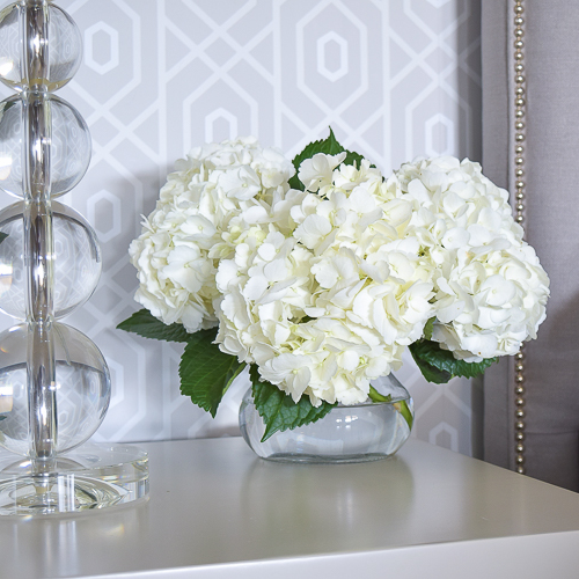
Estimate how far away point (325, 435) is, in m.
0.797
